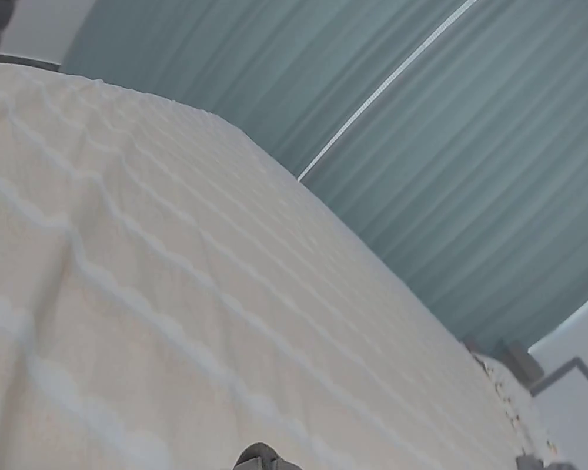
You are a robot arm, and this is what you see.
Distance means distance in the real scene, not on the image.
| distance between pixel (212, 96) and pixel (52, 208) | 157 centimetres |
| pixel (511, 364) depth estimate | 152 centimetres |
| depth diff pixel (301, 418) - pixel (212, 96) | -136 centimetres |
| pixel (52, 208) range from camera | 18 centimetres |
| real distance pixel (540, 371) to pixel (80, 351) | 214 centimetres |
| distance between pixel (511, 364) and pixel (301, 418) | 195 centimetres |
